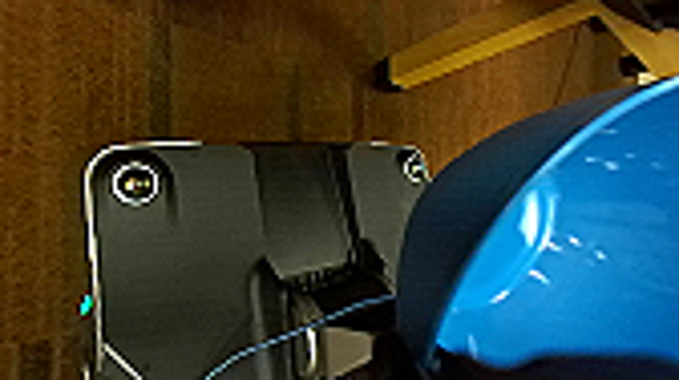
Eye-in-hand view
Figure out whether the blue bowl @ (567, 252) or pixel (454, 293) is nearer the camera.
Pixel (454, 293)
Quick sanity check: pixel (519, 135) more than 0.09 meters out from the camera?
Yes
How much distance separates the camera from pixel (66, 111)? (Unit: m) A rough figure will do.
Approx. 0.67 meters
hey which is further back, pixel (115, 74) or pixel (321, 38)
Pixel (321, 38)
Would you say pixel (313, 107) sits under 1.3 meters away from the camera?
Yes
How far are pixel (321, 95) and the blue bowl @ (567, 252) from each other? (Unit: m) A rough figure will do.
Approx. 0.90 meters
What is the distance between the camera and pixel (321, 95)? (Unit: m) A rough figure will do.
Approx. 1.01 meters
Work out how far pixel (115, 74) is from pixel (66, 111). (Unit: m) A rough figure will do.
Approx. 0.11 meters
